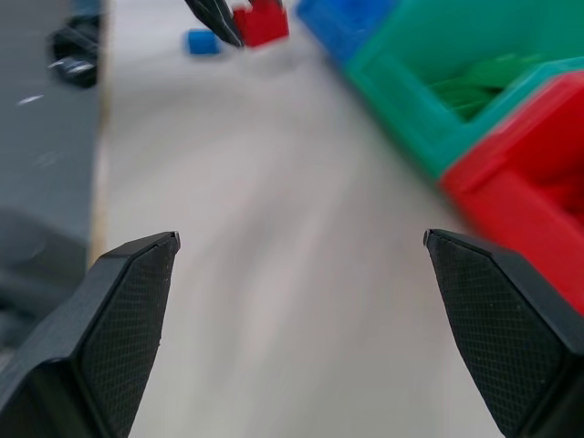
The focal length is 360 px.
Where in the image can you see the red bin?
(539, 183)

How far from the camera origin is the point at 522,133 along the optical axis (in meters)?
0.17

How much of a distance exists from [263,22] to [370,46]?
0.08 meters

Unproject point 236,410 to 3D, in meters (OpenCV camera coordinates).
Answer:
(-0.019, 0.074, 0.137)

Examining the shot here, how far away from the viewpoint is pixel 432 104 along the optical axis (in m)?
0.20

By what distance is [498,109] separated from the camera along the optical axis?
175 mm

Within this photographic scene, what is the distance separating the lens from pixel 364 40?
247mm

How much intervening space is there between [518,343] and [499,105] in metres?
0.15

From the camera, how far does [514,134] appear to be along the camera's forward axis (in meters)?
0.17

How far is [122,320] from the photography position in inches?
2.62

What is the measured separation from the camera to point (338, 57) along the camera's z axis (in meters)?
0.27

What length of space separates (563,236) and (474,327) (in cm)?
10.3

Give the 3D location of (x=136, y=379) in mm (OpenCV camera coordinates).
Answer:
(-30, 32, 72)

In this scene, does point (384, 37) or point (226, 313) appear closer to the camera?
point (226, 313)

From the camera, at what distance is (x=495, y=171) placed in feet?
0.56

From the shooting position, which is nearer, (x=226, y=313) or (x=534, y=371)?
(x=534, y=371)

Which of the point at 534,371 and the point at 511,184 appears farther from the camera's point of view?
the point at 511,184
